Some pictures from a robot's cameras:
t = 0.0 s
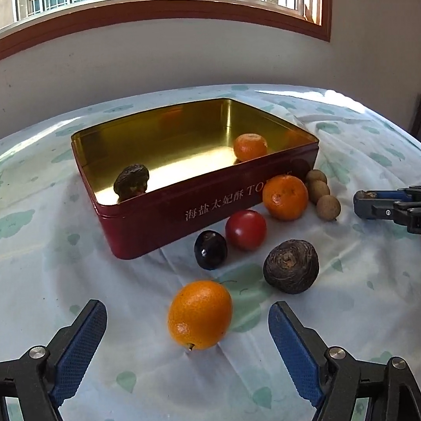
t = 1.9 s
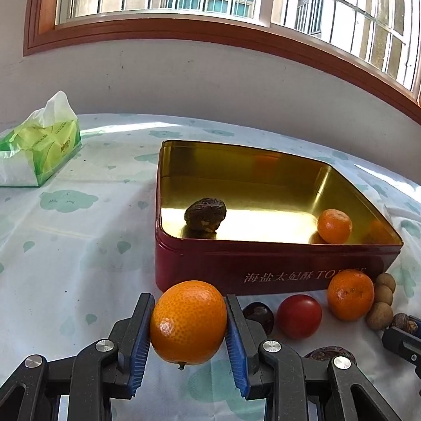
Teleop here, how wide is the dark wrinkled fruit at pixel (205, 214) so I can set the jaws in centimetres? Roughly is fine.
3
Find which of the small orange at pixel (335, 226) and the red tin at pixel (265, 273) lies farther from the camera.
small orange
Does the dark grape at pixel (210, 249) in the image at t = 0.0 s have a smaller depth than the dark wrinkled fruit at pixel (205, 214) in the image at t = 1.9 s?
yes
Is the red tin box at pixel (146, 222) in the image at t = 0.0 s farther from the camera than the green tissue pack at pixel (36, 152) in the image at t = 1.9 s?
no
